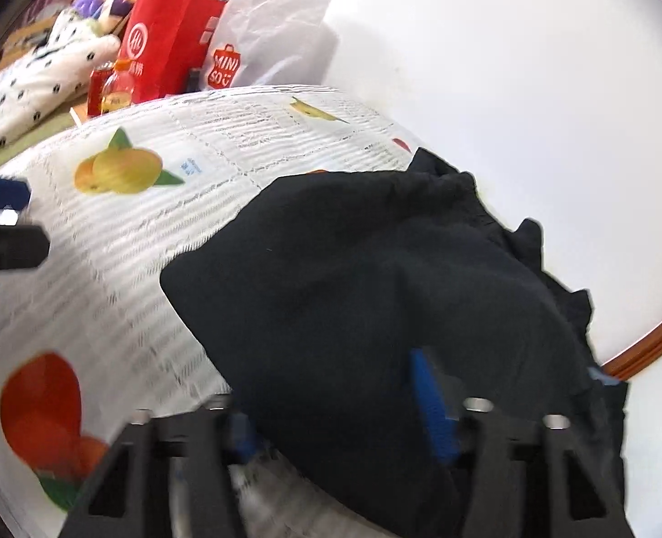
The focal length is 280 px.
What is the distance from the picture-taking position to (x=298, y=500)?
3.70 inches

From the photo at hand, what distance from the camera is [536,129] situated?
0.329 m

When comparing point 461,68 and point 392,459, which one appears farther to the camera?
point 461,68

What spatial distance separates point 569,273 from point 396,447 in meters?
0.555

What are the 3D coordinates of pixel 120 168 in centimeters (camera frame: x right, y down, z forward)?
(-16.3, -7.8, 16.0)

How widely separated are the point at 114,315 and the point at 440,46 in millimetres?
532

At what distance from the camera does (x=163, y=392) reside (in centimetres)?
10.2

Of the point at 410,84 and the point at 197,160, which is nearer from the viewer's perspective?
the point at 197,160

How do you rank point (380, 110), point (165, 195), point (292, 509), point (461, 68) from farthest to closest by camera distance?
point (380, 110) > point (461, 68) > point (165, 195) > point (292, 509)

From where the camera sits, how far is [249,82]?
40.7cm

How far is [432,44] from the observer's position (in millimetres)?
332

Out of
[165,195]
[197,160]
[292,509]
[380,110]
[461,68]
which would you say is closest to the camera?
[292,509]

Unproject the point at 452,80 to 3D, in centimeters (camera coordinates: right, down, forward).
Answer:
(19.4, -31.6, 35.4)

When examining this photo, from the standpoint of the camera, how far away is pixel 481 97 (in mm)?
349

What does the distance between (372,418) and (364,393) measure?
0.037ft

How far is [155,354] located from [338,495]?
104 mm

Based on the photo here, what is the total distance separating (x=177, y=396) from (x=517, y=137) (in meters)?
0.533

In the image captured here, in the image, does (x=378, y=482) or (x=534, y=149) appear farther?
(x=534, y=149)

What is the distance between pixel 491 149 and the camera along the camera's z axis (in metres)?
0.387

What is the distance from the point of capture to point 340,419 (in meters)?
0.100

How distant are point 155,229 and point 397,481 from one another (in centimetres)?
18.8

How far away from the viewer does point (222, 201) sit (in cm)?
18.7

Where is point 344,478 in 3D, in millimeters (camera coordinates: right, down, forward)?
(4, 85, 91)
